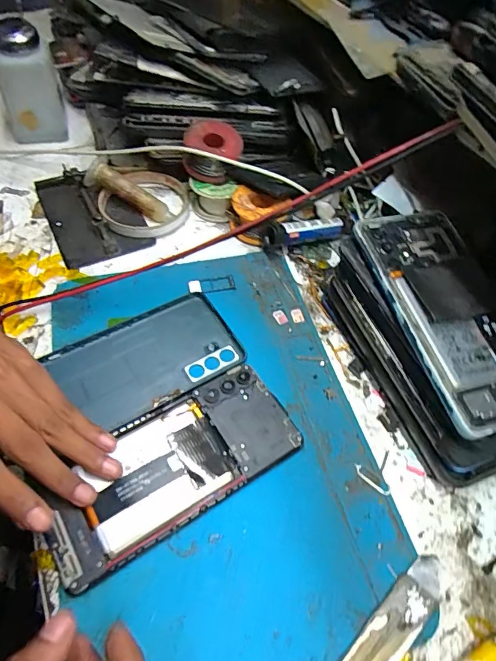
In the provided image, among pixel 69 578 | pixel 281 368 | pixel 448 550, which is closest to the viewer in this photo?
pixel 69 578

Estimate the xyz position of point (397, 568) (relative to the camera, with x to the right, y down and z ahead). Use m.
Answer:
(0.087, 0.138, 0.247)

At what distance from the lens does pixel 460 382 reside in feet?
0.783

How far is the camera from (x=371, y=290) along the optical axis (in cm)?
28.5

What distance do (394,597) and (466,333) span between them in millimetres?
156

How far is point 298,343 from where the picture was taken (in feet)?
1.095

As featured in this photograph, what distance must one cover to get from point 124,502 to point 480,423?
0.669ft

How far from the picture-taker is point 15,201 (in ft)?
1.340

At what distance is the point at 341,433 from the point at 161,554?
0.136 m

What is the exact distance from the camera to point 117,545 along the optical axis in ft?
0.774

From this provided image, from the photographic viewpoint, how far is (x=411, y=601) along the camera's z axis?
0.765ft

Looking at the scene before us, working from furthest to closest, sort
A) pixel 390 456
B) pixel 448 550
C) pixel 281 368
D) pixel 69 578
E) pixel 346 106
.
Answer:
pixel 346 106
pixel 281 368
pixel 390 456
pixel 448 550
pixel 69 578

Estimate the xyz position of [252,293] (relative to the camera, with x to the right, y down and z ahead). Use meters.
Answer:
(0.004, -0.032, 0.362)

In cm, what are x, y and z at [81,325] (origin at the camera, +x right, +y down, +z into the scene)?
(-12.8, -0.4, 32.8)

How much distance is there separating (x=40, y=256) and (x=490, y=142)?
0.343m

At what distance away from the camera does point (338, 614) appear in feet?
0.759

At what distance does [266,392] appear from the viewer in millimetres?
300

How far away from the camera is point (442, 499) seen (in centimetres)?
27.3

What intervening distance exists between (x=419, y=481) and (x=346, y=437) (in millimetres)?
53

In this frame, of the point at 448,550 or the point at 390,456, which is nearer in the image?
the point at 448,550

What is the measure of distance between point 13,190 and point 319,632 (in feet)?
1.449

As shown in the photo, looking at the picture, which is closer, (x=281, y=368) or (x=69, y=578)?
(x=69, y=578)

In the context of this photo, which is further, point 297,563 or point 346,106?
point 346,106
